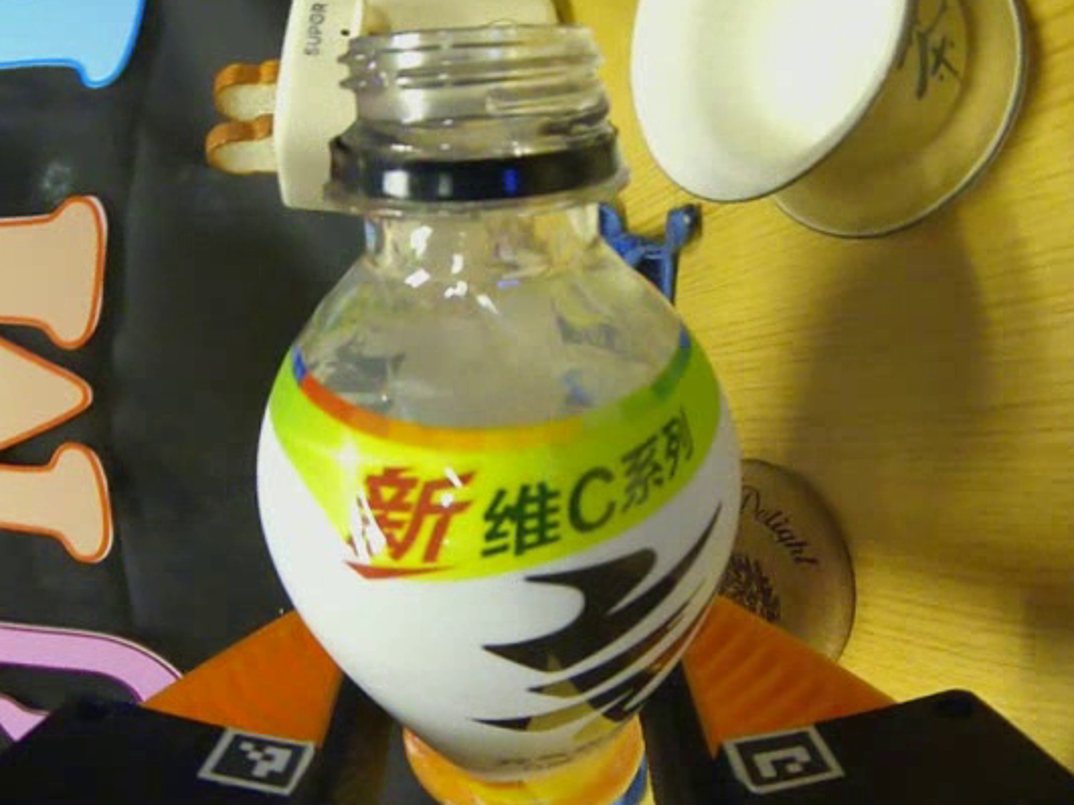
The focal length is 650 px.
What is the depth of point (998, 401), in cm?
11.1
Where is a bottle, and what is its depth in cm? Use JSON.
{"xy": [494, 441], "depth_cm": 6.8}
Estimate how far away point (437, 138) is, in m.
0.07
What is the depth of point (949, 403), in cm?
12.3
